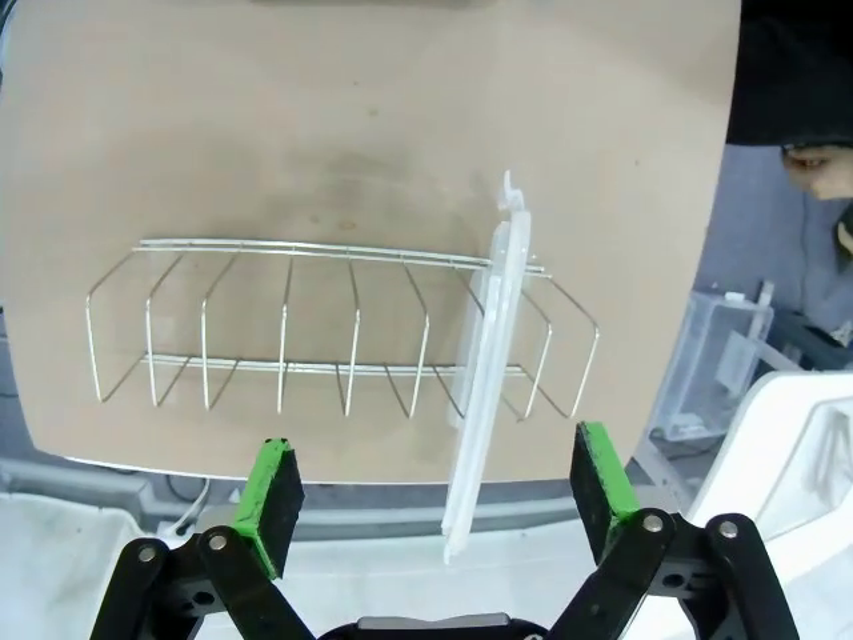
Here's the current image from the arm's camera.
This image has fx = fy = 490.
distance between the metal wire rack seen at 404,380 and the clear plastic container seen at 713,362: 1614 millimetres
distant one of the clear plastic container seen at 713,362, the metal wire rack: the clear plastic container
